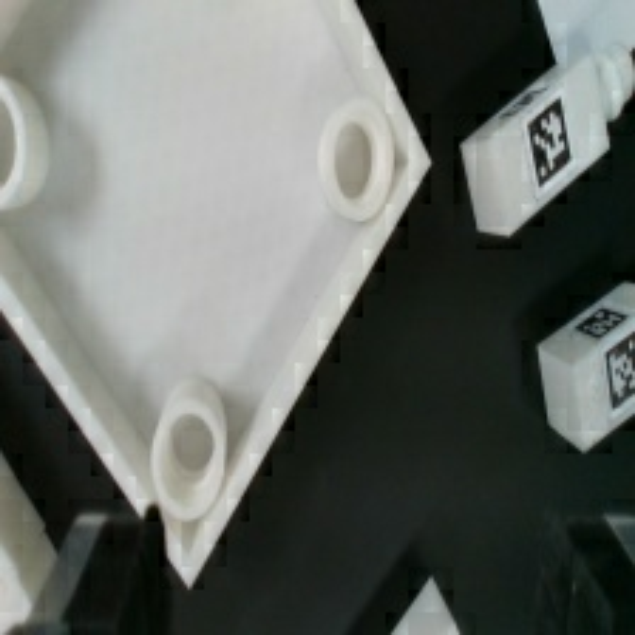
The real-world width of the round corner socket at (355, 157) is close to 0.035 metres.
The distance from the camera to the round corner socket at (355, 157) is 0.230 metres.
